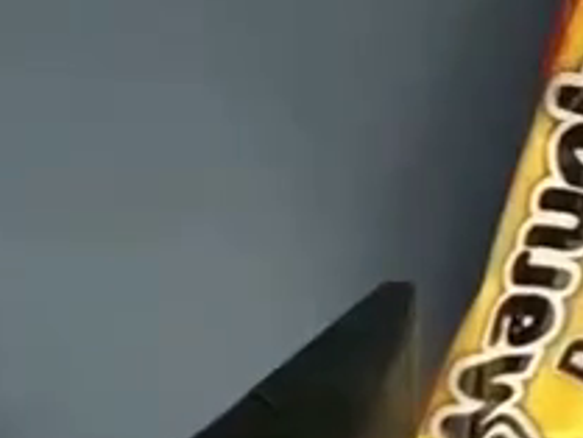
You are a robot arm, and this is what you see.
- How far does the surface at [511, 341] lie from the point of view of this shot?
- around 0.134 m
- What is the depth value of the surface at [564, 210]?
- around 0.127 m
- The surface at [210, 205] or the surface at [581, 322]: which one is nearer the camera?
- the surface at [581, 322]
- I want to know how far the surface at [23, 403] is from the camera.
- around 0.194 m
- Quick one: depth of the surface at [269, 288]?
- around 0.180 m
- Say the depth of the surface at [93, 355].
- around 0.188 m
